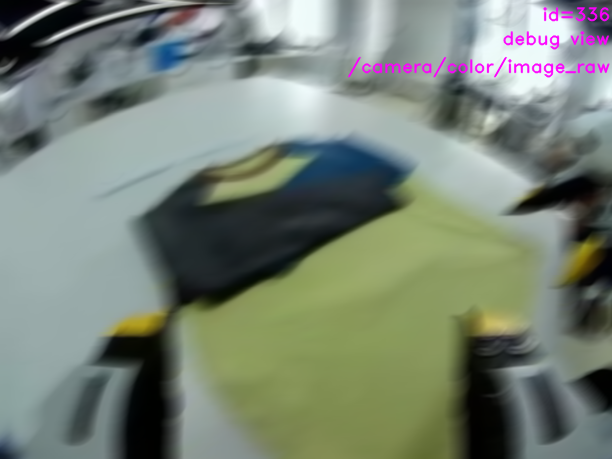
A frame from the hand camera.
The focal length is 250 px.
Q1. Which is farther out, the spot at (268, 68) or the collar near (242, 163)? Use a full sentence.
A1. Between the collar near (242, 163) and the spot at (268, 68), the one that lies farther from the camera is the spot at (268, 68).

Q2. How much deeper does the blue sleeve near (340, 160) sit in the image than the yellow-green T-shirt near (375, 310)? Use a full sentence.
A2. Along the viewing axis, the blue sleeve near (340, 160) lies beyond the yellow-green T-shirt near (375, 310) by 17.1 cm.

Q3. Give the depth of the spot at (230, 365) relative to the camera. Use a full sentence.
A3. The spot at (230, 365) has a depth from the camera of 15.6 cm.

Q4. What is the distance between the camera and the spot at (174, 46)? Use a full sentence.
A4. By my estimate, the spot at (174, 46) is 154.0 cm from the camera.

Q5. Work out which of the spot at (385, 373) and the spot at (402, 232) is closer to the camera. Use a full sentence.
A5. The nearer to the camera, of the spot at (385, 373) and the spot at (402, 232), is the spot at (385, 373).

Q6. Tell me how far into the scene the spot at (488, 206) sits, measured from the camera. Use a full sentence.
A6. The spot at (488, 206) lies at roughly 30.8 cm from the camera.

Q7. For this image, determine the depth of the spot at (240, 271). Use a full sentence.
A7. The distance between the lens and the spot at (240, 271) is 21.0 cm.

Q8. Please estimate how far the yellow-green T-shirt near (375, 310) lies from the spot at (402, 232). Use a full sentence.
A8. Going straight from the yellow-green T-shirt near (375, 310) to the spot at (402, 232) covers 10.5 cm.

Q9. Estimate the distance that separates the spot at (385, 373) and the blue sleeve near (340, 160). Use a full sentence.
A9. Going straight from the spot at (385, 373) to the blue sleeve near (340, 160) covers 29.7 cm.

